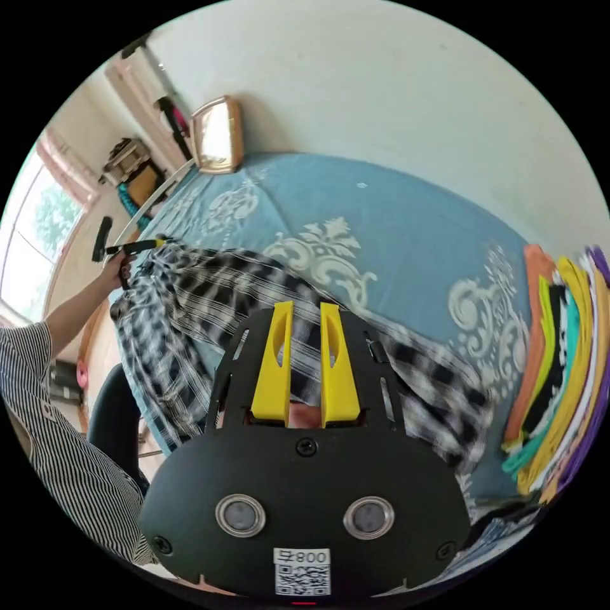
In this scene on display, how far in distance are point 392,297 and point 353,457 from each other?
0.290 meters

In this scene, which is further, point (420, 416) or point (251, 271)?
point (251, 271)

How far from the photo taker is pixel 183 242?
0.489 meters

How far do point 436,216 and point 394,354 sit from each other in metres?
0.335

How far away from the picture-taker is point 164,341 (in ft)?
1.195

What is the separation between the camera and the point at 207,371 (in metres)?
0.320

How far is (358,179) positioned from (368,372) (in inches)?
20.15

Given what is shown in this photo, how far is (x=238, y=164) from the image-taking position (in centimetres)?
58.2

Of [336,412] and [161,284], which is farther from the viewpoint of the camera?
[161,284]

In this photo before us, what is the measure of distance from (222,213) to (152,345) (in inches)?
17.75

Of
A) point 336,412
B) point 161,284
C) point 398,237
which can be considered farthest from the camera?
point 161,284

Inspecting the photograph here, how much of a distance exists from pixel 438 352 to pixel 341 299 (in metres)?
0.192

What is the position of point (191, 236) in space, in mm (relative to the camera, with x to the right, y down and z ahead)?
(-388, -240, 487)

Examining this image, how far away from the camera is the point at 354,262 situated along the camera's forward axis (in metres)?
0.326

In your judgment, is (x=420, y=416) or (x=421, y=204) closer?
(x=420, y=416)

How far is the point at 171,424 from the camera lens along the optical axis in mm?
280

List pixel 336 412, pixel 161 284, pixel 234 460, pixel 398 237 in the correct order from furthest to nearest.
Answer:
pixel 161 284, pixel 398 237, pixel 336 412, pixel 234 460

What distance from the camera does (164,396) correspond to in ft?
1.022

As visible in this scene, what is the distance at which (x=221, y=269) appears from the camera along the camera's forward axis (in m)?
0.392

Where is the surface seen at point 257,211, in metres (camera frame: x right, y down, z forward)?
(-0.142, -0.271, 0.441)

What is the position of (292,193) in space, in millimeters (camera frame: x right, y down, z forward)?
(-44, -321, 433)

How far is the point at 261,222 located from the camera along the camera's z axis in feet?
1.385

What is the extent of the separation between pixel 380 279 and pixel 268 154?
71.1 cm
